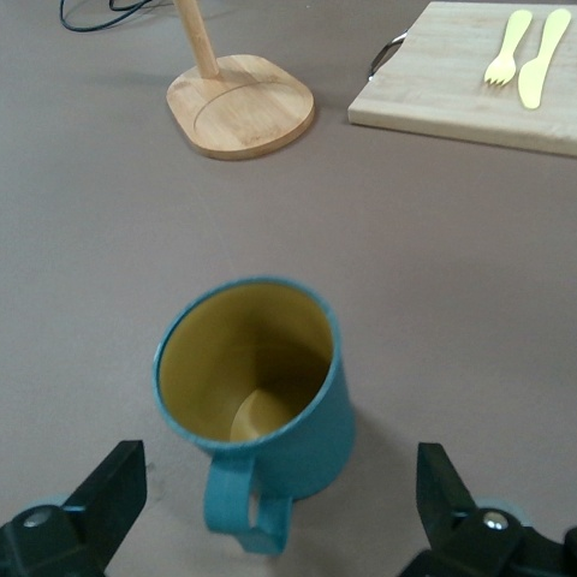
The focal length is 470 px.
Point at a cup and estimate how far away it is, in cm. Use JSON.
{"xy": [251, 384], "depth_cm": 27.9}
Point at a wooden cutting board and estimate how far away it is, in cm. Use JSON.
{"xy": [430, 90], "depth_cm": 44.1}
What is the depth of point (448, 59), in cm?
47.1
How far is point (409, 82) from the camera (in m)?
0.456
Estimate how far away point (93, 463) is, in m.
0.282
